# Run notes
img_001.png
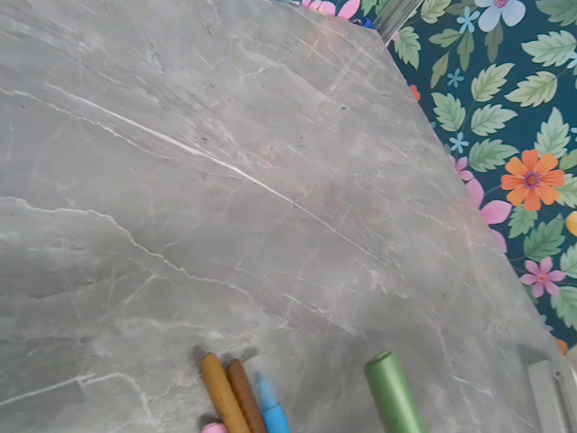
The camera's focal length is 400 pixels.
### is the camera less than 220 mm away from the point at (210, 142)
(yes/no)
no

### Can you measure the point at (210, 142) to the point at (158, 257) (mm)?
126

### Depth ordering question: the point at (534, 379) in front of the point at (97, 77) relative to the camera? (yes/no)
no

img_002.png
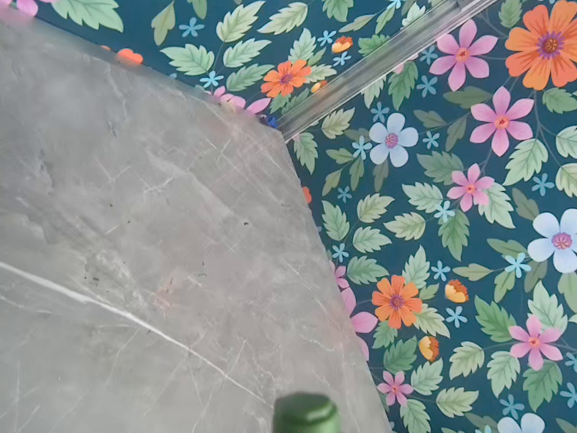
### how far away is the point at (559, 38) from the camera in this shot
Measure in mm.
576

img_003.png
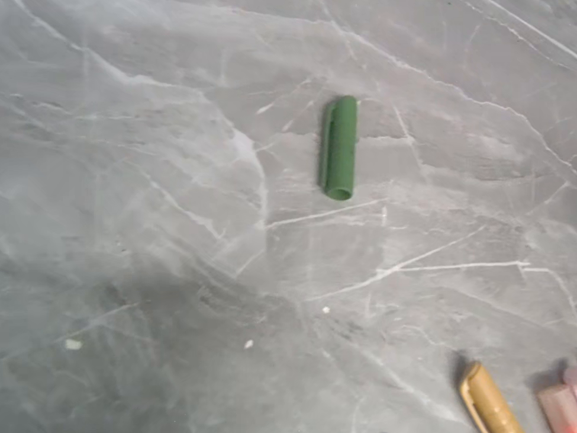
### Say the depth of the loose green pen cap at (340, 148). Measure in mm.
212

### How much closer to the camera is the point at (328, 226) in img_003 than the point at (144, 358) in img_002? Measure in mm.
120

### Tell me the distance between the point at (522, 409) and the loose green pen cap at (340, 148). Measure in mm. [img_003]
158

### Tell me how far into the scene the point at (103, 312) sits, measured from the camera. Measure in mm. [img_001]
260

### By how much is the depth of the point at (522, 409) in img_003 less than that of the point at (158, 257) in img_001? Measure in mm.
102

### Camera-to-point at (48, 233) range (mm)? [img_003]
175

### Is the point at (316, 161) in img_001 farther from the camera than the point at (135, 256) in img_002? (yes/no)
yes

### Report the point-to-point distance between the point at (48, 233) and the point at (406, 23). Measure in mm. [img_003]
248

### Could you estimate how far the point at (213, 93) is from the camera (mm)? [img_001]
413

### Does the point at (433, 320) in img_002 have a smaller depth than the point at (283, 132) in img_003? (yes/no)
no

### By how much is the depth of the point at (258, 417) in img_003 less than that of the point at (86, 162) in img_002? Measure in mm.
198

